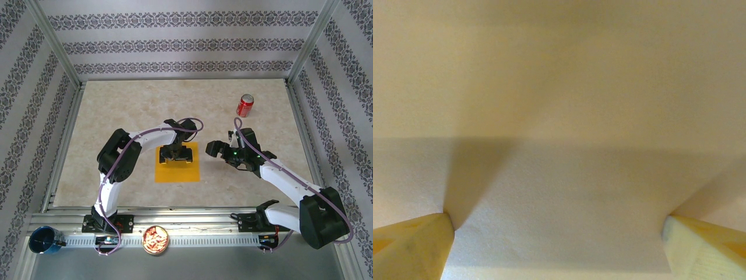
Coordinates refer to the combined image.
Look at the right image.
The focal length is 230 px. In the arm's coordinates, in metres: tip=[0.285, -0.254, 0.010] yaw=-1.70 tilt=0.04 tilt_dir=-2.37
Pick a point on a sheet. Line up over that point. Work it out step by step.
Sheet: at (559, 87)
Going straight down, the gripper lands at: (557, 225)
Error right in the image ≈ 0.000 m
Error up in the image ≈ 0.056 m
Image right, in the arm's axes = (cos(yaw), sin(yaw)) = (cos(-1.70), sin(-1.70)) = (-0.129, -0.992)
Image up, in the arm's axes = (-sin(yaw), cos(yaw)) = (0.992, -0.129)
Move = error right × image right + error up × image up = 0.000 × (-0.129, -0.992) + 0.056 × (0.992, -0.129) = (0.056, -0.007) m
Goal = tip + move = (0.285, -0.254) + (0.056, -0.007) = (0.341, -0.261) m
Distance to move = √(0.056² + (-0.007)²) = 0.056 m
Already lined up (within 0.02 m)? 0.056 ≥ 0.02, so no
